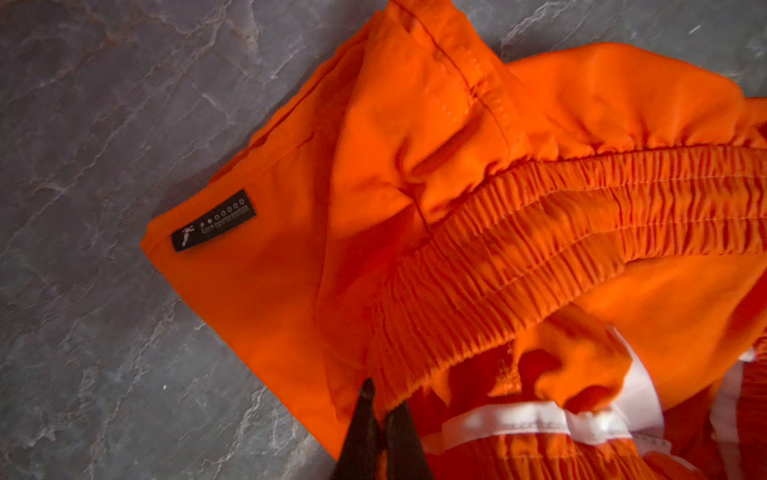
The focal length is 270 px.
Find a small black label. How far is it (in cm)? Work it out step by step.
Pixel: (235, 211)
Opposite edges: (173, 245), (250, 201)
Size in the image = sqrt((250 - 173)^2 + (245 - 201)^2) = 89 px
True size ≈ 4.2 cm
Depth = focal length * true size / size in the image = 270 * 4.2 / 89 = 12.7 cm
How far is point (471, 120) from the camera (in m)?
0.101
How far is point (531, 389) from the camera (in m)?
0.101
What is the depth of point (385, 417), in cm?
7.6
